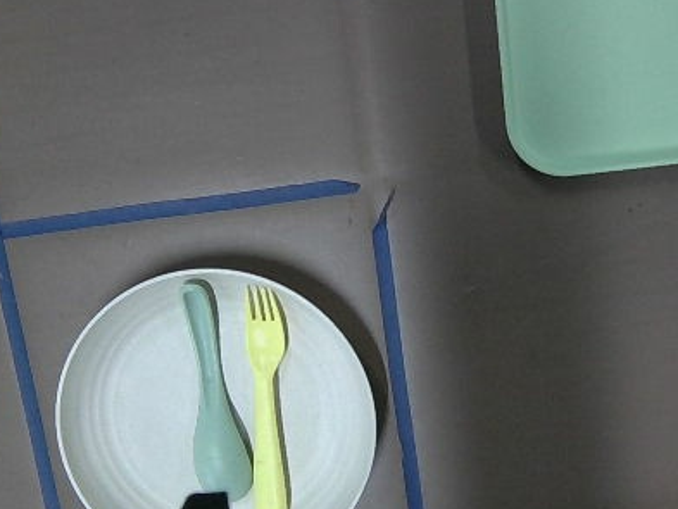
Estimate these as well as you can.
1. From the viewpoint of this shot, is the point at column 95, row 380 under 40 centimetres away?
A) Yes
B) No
B
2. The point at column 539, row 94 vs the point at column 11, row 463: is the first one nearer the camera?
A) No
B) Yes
B
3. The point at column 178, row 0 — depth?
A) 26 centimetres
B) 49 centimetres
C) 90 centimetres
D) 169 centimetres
B
